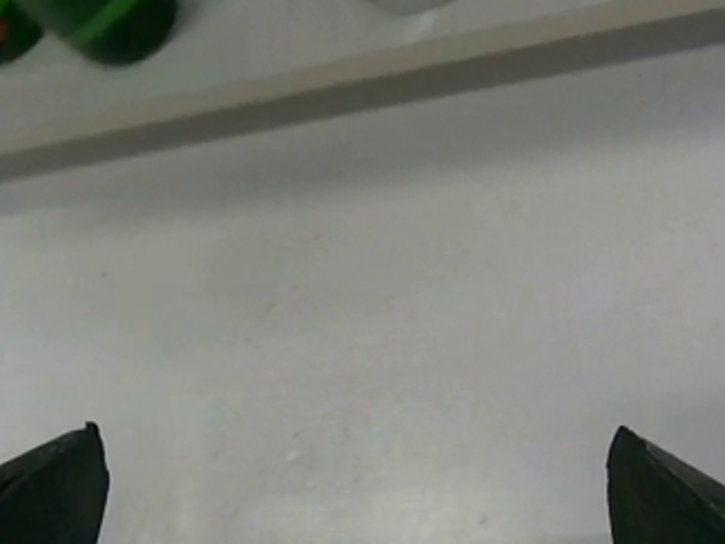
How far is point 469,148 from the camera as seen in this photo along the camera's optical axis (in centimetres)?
42.8

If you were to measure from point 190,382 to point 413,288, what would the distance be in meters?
0.12

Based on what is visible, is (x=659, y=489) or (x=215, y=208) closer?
(x=659, y=489)

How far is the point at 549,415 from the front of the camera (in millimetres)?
362

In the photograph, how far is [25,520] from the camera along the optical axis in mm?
117

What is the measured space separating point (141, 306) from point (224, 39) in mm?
140

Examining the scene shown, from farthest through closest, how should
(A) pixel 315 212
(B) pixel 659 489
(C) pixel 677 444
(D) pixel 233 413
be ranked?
(A) pixel 315 212 → (D) pixel 233 413 → (C) pixel 677 444 → (B) pixel 659 489

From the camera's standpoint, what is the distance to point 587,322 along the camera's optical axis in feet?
1.23

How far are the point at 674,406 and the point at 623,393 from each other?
21 millimetres

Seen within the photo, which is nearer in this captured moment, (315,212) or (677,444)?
(677,444)

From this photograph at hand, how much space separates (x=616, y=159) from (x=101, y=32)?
24.2cm

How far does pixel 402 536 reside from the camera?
36.1cm

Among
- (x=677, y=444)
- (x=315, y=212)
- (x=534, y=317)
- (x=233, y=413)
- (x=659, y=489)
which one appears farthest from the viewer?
(x=315, y=212)

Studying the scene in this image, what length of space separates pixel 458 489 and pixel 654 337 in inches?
4.07

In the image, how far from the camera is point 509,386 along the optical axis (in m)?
0.37

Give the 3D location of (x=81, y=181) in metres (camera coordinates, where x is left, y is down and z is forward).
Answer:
(0.158, -0.050, 0.505)

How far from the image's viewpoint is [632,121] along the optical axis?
40.5 centimetres

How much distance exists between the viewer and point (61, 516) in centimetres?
12.9

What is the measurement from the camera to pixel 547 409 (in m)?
0.36

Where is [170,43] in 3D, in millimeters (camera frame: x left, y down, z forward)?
(91, -108, 431)

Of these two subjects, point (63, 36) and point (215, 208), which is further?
point (215, 208)

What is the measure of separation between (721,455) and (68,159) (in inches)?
15.12

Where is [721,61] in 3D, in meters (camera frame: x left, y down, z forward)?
(-0.163, -0.095, 0.403)
